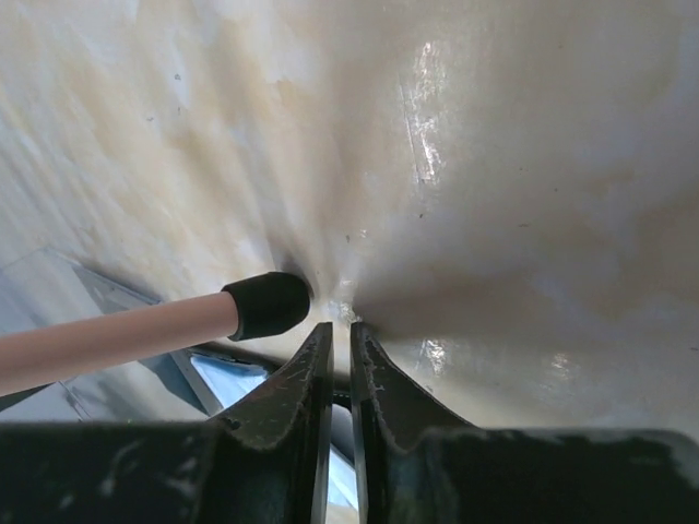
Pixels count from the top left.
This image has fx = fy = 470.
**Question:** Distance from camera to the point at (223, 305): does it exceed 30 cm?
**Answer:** No

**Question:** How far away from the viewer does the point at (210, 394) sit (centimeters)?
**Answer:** Approximately 28.3 cm

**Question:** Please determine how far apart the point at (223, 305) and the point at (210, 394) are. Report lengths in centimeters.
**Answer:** Approximately 16.9 cm

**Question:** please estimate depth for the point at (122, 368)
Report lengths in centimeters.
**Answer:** Approximately 49.6 cm

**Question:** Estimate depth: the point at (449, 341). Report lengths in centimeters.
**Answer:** Approximately 12.4 cm

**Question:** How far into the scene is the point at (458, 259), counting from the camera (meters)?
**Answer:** Approximately 0.105 m

